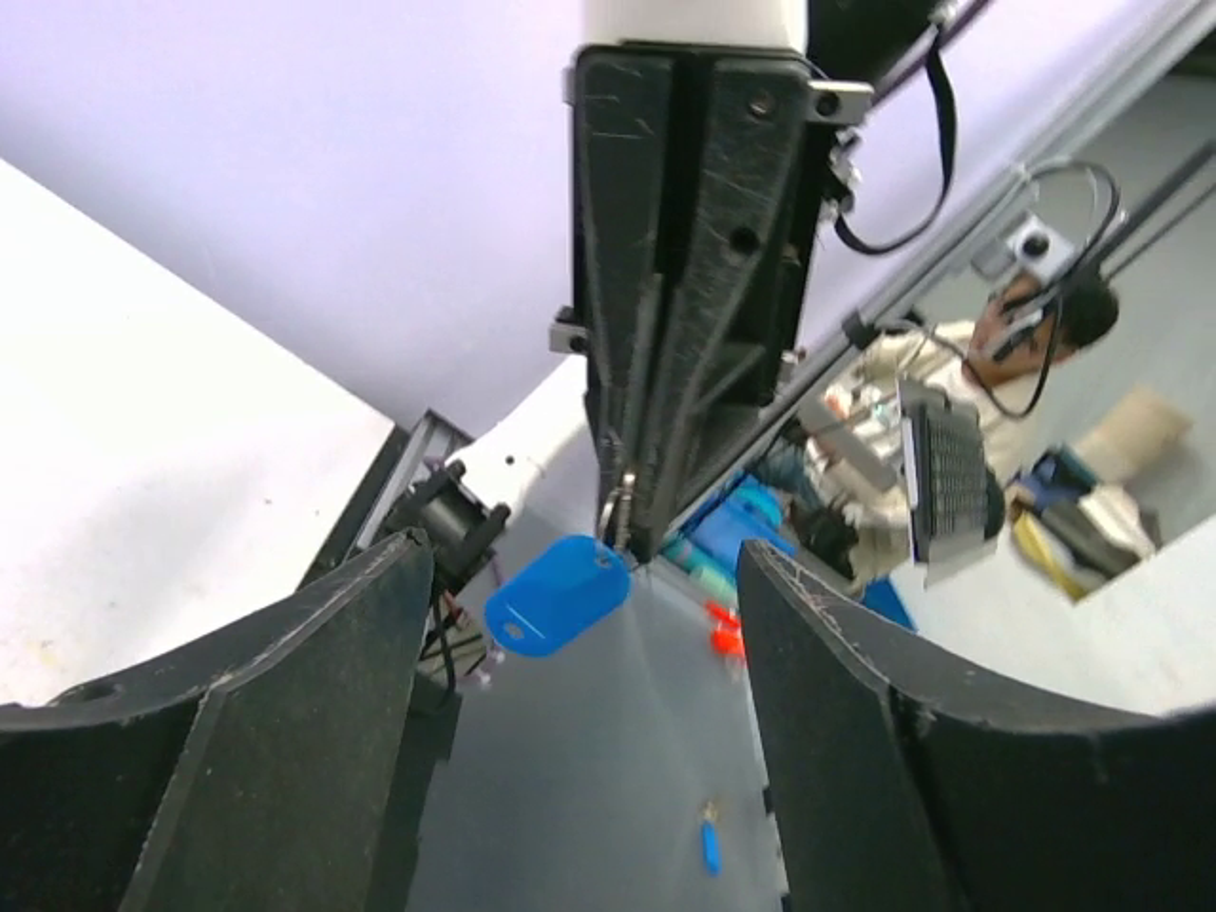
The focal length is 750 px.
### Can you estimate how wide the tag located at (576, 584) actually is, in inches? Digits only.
0.8

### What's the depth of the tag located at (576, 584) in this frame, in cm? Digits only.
17.6

